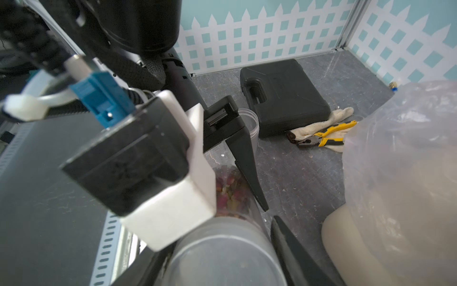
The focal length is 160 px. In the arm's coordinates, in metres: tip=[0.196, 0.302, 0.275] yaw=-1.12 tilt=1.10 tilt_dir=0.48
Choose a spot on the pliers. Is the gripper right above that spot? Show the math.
Pliers: pixel (318, 139)
Where the gripper would land: (233, 255)
Error right in the picture ≈ 0.221 m
Error up in the picture ≈ 0.225 m
Picture right, in the arm's axes = (cos(yaw), sin(yaw)) = (cos(-1.12), sin(-1.12)) = (0.436, -0.900)
Picture up, in the arm's axes = (-sin(yaw), cos(yaw)) = (0.900, 0.436)
Move = error right * picture right + error up * picture up = 0.221 * (0.436, -0.900) + 0.225 * (0.900, 0.436) = (0.299, -0.101) m
Goal = tip + move = (0.196, 0.302) + (0.299, -0.101) = (0.495, 0.201) m
Distance to move = sqrt(0.299^2 + (-0.101)^2) = 0.316 m
Lined up (within 0.02 m)? 0.316 >= 0.02, so no
